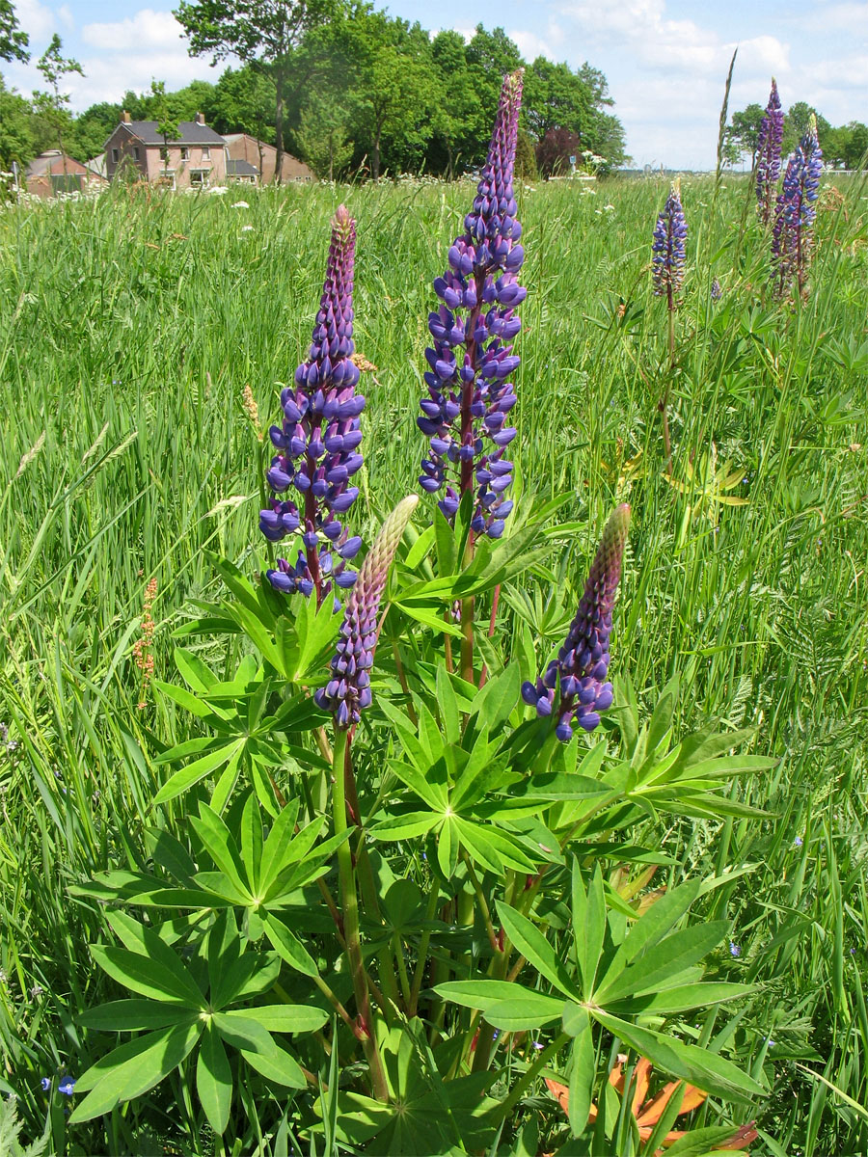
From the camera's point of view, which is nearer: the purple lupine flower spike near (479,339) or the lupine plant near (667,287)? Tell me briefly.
The purple lupine flower spike is nearer the lens.

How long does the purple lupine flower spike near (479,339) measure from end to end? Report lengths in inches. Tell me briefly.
It comes to about 15.0 inches.

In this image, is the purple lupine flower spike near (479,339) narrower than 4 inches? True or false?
True

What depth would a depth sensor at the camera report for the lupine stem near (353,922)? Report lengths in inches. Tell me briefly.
Depth: 30.4 inches.

